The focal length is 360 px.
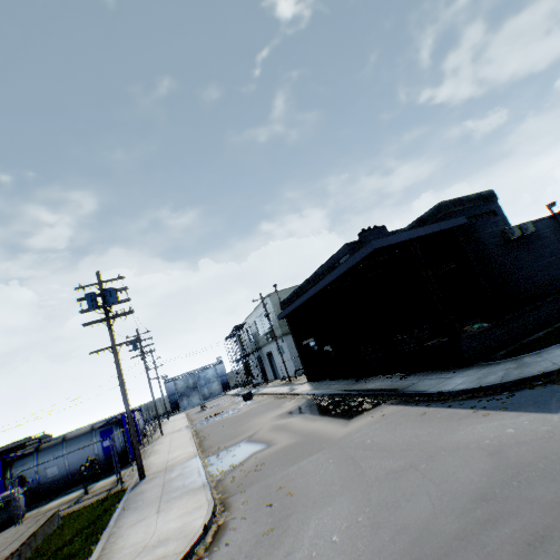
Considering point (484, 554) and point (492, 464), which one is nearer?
point (484, 554)

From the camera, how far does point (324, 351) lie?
2601 cm

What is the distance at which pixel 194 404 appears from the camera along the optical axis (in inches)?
2744

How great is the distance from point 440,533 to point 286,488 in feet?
15.8

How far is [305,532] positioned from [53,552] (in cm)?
802

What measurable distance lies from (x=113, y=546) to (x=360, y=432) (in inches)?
285

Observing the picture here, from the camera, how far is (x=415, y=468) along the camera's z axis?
25.0ft

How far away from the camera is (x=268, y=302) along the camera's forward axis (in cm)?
4310

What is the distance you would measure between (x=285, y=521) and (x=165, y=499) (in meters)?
5.98

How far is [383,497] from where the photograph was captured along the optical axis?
6964 mm

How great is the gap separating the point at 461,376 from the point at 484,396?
2.51 metres

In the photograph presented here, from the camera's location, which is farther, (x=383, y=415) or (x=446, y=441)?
(x=383, y=415)

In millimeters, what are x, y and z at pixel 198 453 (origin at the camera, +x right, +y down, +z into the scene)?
(-3897, 8323, 17935)

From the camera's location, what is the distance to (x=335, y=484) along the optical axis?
837cm

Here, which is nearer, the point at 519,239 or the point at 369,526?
the point at 369,526

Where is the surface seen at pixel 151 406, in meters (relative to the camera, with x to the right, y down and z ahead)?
(-23.43, 23.12, 67.80)

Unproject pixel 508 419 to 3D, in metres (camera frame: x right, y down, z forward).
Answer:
(5.19, 3.14, 8.25)

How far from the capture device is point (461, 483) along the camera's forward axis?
6360 millimetres

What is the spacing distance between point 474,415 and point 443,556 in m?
5.25

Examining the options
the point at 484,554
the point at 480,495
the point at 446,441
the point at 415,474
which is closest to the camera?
the point at 484,554

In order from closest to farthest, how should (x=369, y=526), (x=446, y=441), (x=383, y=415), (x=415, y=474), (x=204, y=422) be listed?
(x=369, y=526) → (x=415, y=474) → (x=446, y=441) → (x=383, y=415) → (x=204, y=422)

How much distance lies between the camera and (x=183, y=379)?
231 feet

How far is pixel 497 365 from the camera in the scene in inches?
491
